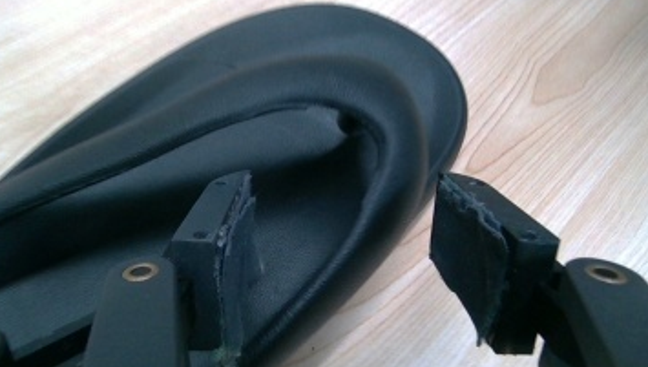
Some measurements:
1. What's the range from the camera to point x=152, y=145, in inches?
Roughly 4.6 in.
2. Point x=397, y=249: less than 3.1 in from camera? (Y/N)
N.
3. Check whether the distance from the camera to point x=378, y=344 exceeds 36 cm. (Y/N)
N.
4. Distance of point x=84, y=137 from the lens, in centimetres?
Roughly 14.4 cm.
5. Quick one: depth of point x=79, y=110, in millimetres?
Roughly 158 mm.
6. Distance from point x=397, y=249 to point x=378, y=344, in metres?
Roughly 0.037 m.
